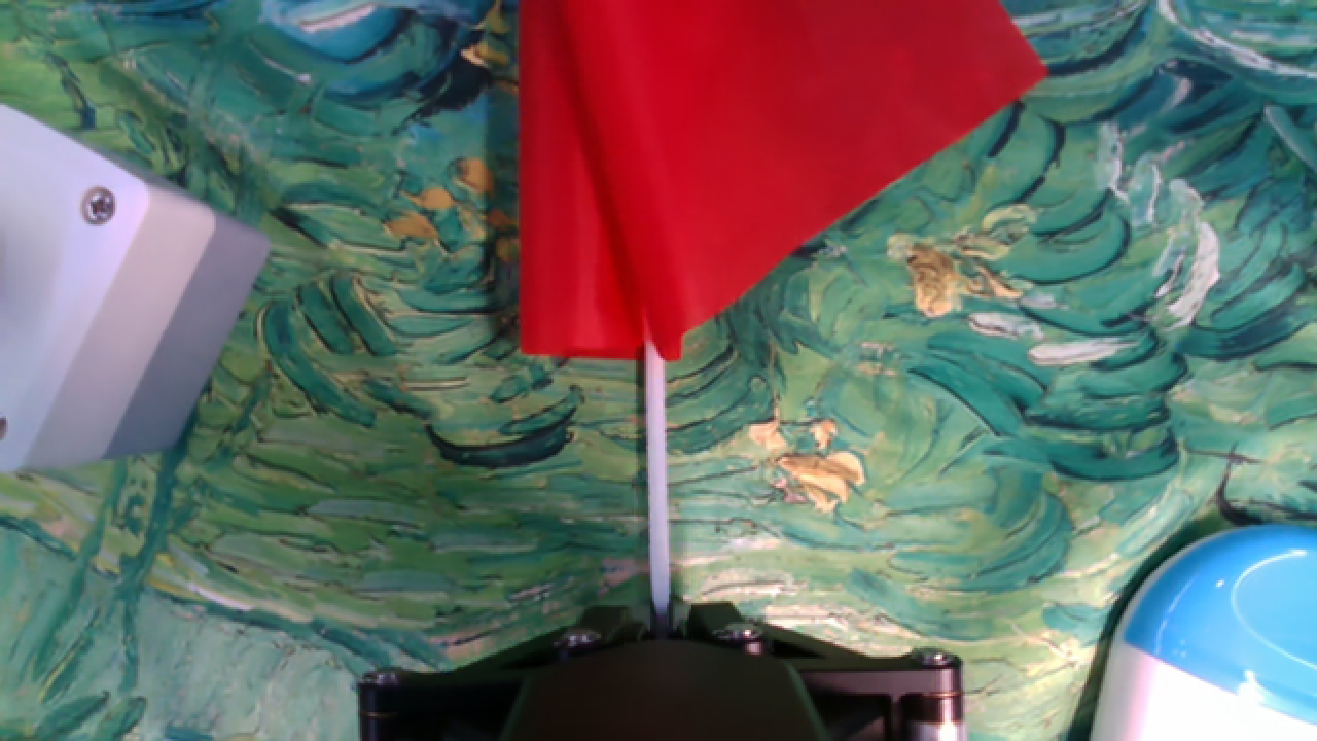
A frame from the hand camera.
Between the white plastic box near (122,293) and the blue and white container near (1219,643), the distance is 299 millimeters.
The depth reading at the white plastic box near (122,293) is 211 millimeters.
